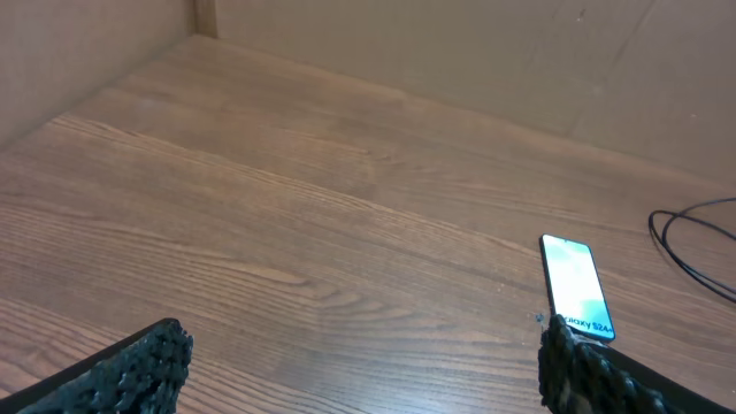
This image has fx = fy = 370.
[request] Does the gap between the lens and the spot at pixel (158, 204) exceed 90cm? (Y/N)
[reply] N
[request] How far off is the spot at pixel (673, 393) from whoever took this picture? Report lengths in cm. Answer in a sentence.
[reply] Measured from the camera, the spot at pixel (673, 393) is 6.1cm away.
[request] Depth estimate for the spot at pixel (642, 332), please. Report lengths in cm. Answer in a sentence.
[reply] From the lens, the spot at pixel (642, 332) is about 48.3cm away.
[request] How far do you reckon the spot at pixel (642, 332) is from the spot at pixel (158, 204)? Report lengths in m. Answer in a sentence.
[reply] The vector from the spot at pixel (642, 332) to the spot at pixel (158, 204) has a length of 0.657m.
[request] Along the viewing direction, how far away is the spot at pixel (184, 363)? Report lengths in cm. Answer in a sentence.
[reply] The estimated depth of the spot at pixel (184, 363) from the camera is 9.7cm.
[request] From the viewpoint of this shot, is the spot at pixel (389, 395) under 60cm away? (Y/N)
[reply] Y
